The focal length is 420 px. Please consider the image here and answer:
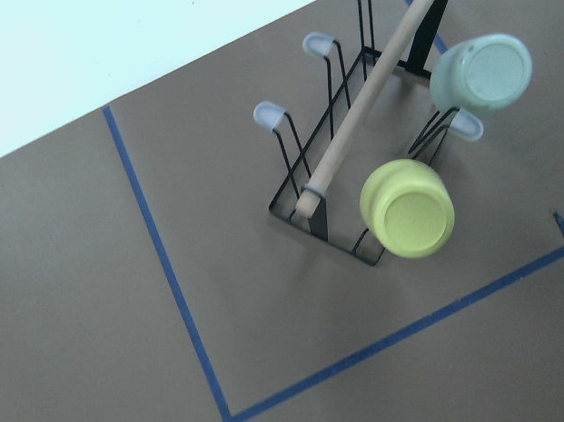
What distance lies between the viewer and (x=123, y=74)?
65.5 cm

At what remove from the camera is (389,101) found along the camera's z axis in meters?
0.496

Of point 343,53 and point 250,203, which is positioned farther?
point 343,53

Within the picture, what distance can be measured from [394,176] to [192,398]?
307 mm

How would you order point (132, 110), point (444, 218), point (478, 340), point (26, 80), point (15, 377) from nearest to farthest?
point (444, 218)
point (478, 340)
point (15, 377)
point (132, 110)
point (26, 80)

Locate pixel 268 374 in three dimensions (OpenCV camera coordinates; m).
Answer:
(-0.014, 0.168, 0.435)

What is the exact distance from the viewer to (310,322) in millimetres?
443

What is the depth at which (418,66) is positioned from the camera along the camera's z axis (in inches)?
18.85

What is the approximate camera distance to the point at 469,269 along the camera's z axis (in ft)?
1.452

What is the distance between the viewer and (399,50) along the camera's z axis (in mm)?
307

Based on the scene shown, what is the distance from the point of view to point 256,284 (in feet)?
1.499

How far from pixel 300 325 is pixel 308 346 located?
0.022 metres

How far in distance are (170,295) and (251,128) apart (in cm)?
21.4

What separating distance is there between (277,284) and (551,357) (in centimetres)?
28.1

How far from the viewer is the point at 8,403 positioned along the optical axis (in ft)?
1.482

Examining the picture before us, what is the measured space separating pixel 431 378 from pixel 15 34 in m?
0.813

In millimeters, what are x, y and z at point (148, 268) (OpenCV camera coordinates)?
(-150, 64, 473)

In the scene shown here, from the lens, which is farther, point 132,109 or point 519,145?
point 132,109

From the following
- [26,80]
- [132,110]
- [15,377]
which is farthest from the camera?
[26,80]

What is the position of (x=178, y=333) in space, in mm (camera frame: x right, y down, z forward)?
(-111, 132, 453)

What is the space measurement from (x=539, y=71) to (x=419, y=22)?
26.6 cm

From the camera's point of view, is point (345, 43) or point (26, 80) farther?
point (26, 80)

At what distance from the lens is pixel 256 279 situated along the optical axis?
0.458 meters
